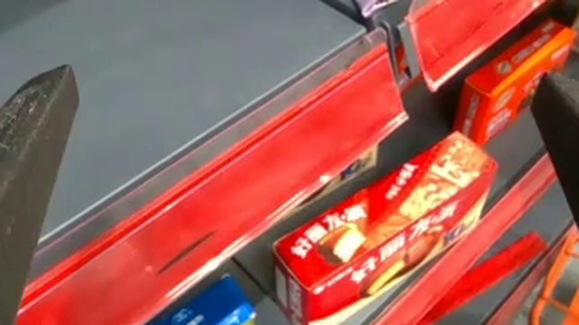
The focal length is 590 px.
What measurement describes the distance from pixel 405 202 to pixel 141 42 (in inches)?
14.78

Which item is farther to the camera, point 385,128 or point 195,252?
point 385,128

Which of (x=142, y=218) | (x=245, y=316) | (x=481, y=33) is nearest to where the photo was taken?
(x=142, y=218)

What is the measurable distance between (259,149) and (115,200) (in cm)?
6.0

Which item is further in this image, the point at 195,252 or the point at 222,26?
the point at 222,26

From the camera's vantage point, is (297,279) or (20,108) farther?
(297,279)

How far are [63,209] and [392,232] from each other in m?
0.402

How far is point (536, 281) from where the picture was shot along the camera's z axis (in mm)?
1105

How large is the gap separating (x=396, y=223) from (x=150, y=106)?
0.375m

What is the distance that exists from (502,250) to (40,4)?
99.1 cm

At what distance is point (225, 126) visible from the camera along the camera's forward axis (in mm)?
235

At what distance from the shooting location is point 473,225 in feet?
2.245

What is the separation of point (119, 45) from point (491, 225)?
22.10 inches

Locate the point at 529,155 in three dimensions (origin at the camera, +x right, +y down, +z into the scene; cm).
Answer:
(29.6, -1.0, 76.6)

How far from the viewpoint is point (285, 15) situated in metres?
0.279

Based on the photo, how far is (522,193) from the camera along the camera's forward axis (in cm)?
75.0

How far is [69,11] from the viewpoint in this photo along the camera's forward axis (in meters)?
0.284

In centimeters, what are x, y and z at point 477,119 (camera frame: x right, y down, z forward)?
(22.4, -5.3, 73.9)

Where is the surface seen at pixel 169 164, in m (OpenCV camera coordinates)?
(-0.045, 0.001, 0.222)

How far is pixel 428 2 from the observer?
0.919 ft

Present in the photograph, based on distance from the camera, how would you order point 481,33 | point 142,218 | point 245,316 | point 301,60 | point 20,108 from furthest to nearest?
point 245,316, point 481,33, point 301,60, point 142,218, point 20,108

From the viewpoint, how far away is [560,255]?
1.108 m

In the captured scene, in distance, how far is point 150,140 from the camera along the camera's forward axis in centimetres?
23.0
